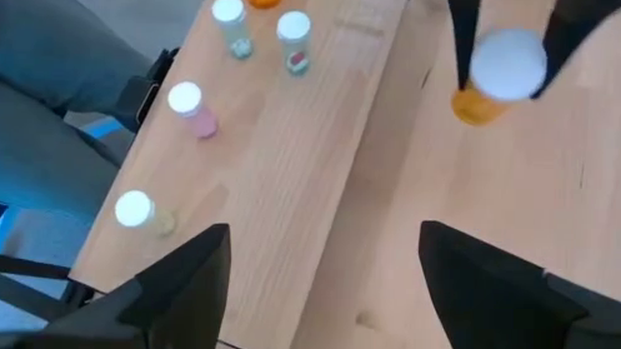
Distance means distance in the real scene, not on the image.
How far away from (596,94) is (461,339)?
42.8 centimetres

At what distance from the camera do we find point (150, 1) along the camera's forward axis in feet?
4.744

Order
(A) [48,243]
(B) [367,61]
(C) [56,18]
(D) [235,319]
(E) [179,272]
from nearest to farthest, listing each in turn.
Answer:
(E) [179,272] → (D) [235,319] → (B) [367,61] → (C) [56,18] → (A) [48,243]

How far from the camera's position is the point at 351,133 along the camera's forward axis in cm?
36.4

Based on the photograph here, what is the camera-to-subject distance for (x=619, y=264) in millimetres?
365

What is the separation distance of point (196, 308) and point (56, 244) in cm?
133.9

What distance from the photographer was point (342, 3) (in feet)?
1.331

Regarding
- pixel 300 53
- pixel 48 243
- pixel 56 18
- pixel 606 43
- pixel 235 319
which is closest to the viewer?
pixel 235 319

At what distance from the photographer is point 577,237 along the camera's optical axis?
0.374 m

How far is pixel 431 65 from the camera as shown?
0.430m

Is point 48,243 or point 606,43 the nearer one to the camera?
point 606,43

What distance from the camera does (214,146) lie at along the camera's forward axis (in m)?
0.365

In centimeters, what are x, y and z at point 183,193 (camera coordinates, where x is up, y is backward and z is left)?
(-1.6, -35.4, 11.3)

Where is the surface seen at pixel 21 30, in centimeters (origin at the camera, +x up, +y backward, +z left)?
(22.8, -61.5, 45.8)

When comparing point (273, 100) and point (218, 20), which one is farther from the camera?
point (273, 100)

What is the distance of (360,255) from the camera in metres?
0.377

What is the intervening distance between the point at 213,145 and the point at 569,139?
1.124 ft

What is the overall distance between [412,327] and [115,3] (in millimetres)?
1567

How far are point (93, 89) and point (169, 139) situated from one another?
0.462 metres

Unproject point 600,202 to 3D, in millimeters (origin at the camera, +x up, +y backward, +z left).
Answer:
(-25, -382, -268)

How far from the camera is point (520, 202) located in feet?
1.264

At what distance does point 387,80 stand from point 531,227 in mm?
197

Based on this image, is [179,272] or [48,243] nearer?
[179,272]
